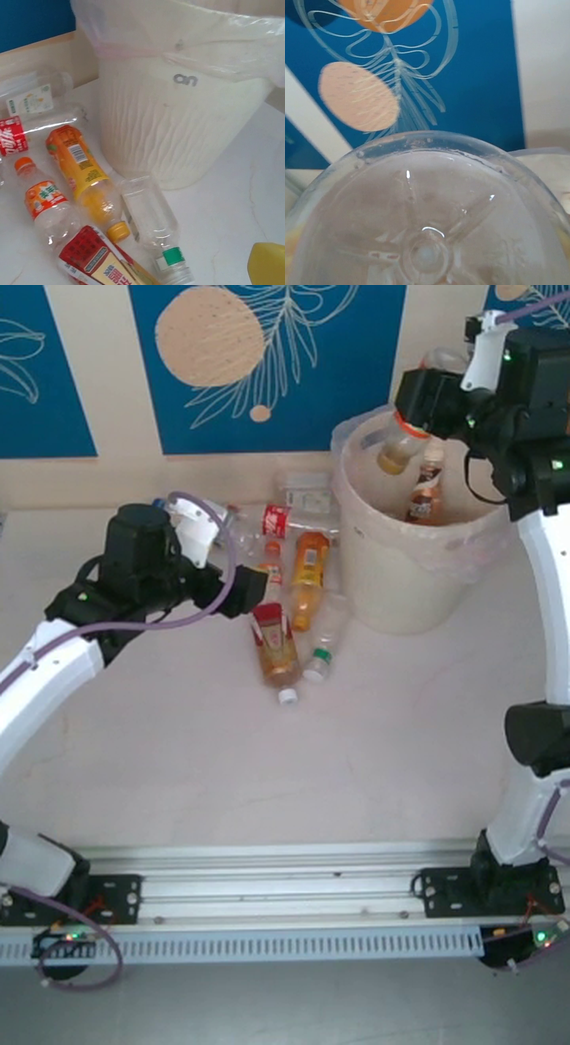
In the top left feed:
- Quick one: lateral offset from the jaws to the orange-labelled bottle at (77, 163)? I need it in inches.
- 2.3 in to the left
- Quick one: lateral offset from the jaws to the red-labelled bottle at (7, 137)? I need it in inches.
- 6.9 in to the left
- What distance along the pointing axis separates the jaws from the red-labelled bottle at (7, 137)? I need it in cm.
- 32.4 cm
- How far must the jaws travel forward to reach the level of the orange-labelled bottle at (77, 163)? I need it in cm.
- 28.4 cm
